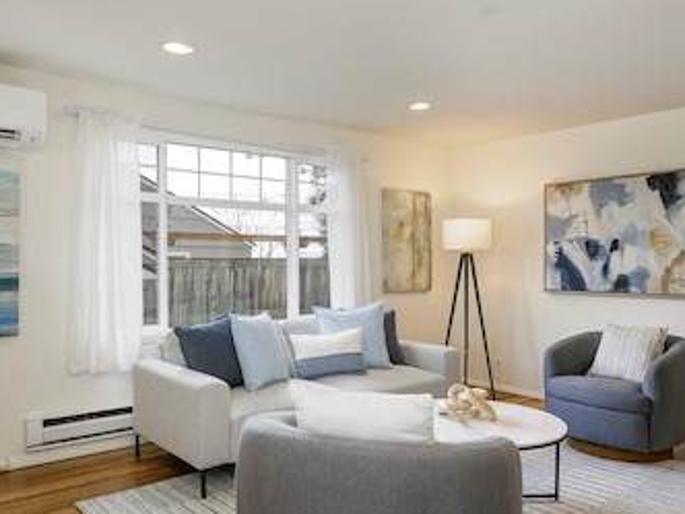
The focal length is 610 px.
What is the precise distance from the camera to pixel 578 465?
11.9ft

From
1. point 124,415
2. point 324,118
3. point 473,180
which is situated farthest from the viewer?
point 473,180

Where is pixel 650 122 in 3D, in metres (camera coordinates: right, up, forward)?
(2.28, 0.99, 4.61)

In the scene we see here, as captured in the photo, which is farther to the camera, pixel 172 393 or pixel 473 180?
pixel 473 180

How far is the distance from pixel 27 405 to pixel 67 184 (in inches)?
53.0

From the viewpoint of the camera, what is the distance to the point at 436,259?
5.84 meters

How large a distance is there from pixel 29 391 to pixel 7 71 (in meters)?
1.88

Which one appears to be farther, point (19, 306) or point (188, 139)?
point (188, 139)

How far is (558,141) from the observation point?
5.16 meters

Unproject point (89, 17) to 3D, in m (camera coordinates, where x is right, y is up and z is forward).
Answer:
(-1.16, 1.10, 2.78)

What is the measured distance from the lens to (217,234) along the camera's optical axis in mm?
4439

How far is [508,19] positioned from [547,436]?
6.29 feet

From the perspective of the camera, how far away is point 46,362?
3.62 m

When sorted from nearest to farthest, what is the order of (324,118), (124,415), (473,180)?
(124,415)
(324,118)
(473,180)

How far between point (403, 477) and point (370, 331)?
268cm

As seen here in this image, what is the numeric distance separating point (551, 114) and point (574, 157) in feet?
1.96

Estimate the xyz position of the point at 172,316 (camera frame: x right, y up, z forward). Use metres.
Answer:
(-1.18, -0.42, 4.18)

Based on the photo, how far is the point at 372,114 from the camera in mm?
4615

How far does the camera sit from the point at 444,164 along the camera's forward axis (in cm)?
596

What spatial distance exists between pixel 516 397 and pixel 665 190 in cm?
206

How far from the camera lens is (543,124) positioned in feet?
16.3

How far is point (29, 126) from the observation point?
131 inches

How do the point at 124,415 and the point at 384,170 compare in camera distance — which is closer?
the point at 124,415
